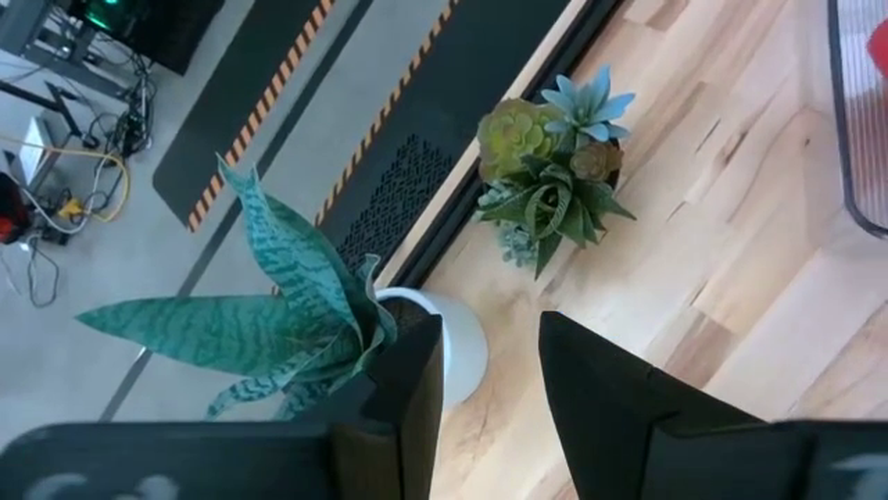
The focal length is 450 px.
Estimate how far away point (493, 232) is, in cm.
39.9
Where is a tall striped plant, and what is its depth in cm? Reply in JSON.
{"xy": [297, 339], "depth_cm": 29.2}
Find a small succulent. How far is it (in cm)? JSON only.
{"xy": [514, 136], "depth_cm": 31.7}
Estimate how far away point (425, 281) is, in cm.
42.0
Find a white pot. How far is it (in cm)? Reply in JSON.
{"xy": [464, 334], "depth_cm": 35.2}
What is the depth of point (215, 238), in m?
1.888
